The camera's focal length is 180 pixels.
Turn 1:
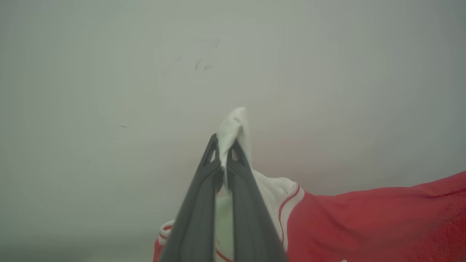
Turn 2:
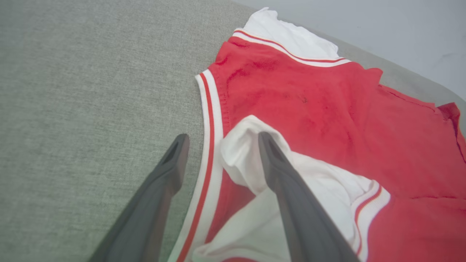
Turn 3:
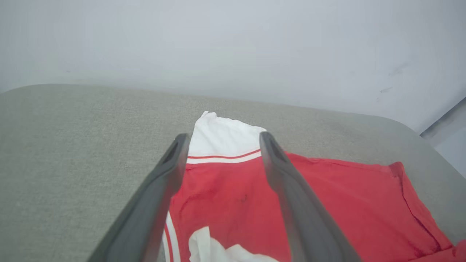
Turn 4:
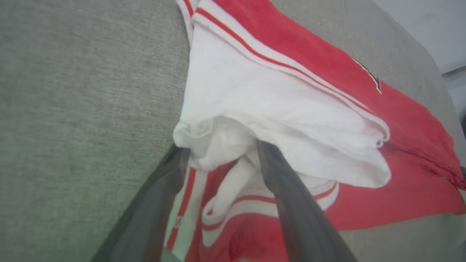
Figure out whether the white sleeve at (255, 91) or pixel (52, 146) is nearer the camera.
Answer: pixel (52, 146)
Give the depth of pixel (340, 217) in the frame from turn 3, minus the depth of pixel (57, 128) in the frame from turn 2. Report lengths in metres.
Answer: 0.142m
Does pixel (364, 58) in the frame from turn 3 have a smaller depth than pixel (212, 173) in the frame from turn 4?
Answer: no
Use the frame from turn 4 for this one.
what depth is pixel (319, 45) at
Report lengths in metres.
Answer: roughly 0.163m
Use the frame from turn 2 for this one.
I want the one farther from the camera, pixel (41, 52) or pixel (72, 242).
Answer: pixel (41, 52)
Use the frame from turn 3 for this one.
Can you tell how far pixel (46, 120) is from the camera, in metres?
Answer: roughly 0.286m
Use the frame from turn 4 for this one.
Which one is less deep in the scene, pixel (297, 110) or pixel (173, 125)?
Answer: pixel (173, 125)
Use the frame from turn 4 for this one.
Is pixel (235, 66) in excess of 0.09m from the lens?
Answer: yes
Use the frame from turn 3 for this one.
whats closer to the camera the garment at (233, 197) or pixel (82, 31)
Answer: the garment at (233, 197)
